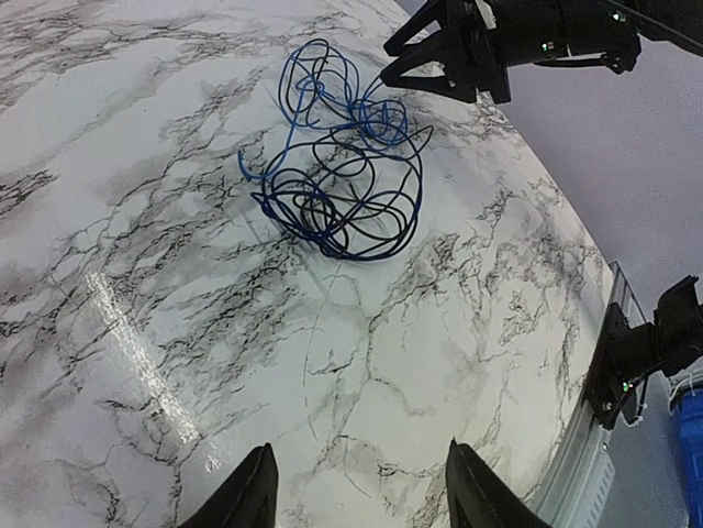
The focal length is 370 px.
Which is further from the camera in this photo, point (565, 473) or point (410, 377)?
point (565, 473)

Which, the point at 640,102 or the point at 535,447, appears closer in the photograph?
the point at 535,447

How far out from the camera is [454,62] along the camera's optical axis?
0.23m

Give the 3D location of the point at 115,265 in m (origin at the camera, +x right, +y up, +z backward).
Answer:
(-0.129, 0.003, -0.168)

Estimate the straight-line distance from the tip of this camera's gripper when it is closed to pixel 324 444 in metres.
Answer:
0.10

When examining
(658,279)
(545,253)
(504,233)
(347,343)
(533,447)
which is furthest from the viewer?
(658,279)

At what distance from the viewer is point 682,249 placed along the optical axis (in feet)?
1.44

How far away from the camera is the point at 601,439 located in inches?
12.56

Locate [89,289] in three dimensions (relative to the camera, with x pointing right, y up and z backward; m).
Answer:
(-0.138, -0.010, -0.156)

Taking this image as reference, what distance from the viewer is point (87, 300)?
15.4 centimetres

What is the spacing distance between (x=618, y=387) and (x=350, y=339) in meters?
0.35

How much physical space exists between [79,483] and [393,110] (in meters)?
0.38

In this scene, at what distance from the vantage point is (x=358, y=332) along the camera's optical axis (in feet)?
0.74

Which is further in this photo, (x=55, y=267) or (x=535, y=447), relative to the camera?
(x=535, y=447)

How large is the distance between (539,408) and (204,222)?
301mm

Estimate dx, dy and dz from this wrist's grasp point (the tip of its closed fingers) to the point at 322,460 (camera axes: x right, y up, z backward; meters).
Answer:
(-0.020, -0.049, -0.089)

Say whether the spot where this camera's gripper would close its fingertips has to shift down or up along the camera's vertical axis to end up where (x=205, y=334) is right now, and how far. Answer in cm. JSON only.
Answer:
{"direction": "up", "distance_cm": 2.0}

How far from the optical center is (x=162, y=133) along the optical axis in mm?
212

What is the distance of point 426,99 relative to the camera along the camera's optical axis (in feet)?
1.30

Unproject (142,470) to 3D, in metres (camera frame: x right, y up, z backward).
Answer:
(-0.101, -0.093, -0.137)

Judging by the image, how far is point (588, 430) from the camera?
0.31 metres

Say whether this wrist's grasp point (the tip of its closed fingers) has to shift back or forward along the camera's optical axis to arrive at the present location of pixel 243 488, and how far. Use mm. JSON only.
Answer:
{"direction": "back", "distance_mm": 24}

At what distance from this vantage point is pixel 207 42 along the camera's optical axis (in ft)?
0.87

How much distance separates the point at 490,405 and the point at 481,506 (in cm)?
21.5

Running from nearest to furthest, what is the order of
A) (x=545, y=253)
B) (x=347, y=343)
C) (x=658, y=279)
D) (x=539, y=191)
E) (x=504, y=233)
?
(x=347, y=343)
(x=504, y=233)
(x=545, y=253)
(x=539, y=191)
(x=658, y=279)

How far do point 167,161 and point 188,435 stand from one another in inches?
6.38

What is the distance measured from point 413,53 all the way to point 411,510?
1.031ft
